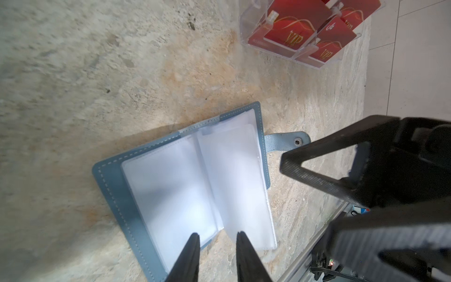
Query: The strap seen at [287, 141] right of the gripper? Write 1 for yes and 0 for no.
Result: 1
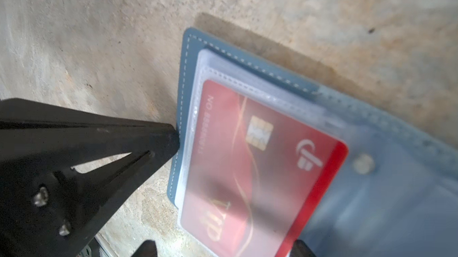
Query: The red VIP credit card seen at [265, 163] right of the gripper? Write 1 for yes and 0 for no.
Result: 1
